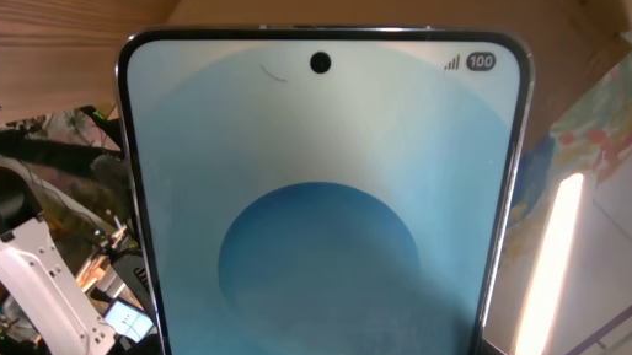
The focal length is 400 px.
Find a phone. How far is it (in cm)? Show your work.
Pixel: (323, 139)
Endpoints: (140, 231), (501, 231)
Size in pixels = 501 - 140 = 361 px
Real size ≈ 7.1 cm
Distance = focal length × real size / size in pixels = 400 × 7.1 / 361 = 7.9 cm
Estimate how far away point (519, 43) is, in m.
0.07
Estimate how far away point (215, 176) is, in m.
0.07
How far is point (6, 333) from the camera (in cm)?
161.5
